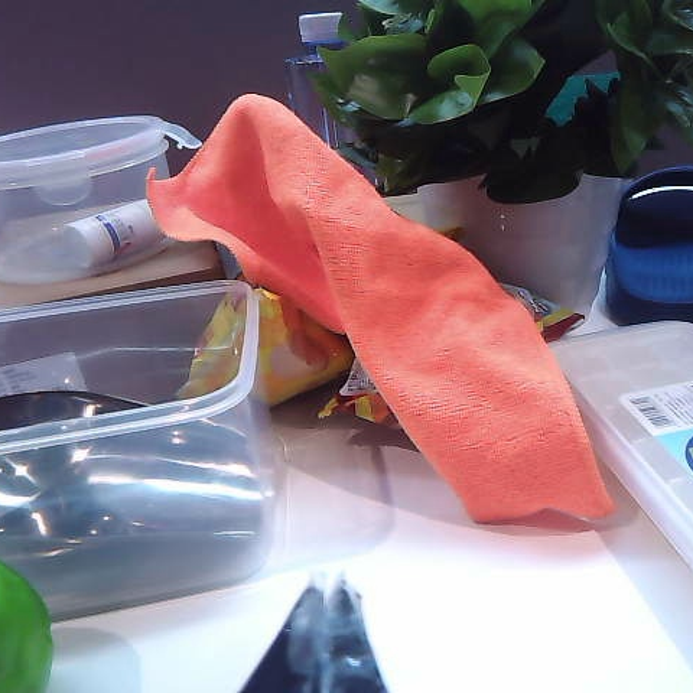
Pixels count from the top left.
Estimate the distance from the fingertips to the orange towel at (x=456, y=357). Answer: approximately 0.240 m
Which horizontal and vertical shift centers the end effector on the potted plant? Answer: right 0.039 m, then up 0.016 m
What's the along-axis gap between the gripper tips and the potted plant? Answer: approximately 0.295 m
